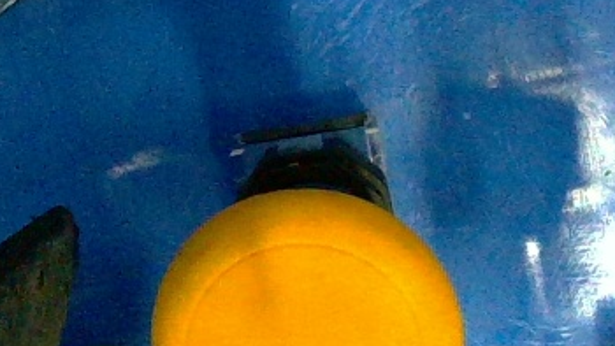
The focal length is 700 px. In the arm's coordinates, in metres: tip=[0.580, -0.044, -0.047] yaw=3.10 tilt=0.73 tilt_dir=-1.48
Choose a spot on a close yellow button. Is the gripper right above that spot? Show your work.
Close yellow button: pixel (310, 331)
Going straight down, the gripper lands at: (358, 239)
Gap right in the picture ~ -0.005 m
Gap up in the picture ~ -0.010 m
Picture right, in the arm's axes = (cos(yaw), sin(yaw)) = (cos(3.10), sin(3.10)) = (-0.999, 0.042)
Picture up, in the arm's axes = (-sin(yaw), cos(yaw)) = (-0.042, -0.999)
Move = gap right * picture right + gap up * picture up = -0.005 * (-0.999, 0.042) + (-0.010) * (-0.042, -0.999) = (0.005, 0.010) m
New position = tip + move = (0.580, -0.044) + (0.005, 0.010) = (0.585, -0.034) m
Length of the move = sqrt(0.005**2 + 0.010**2) = 0.011 m
Lined up (within 0.02 m)? 0.011 < 0.02, so yes
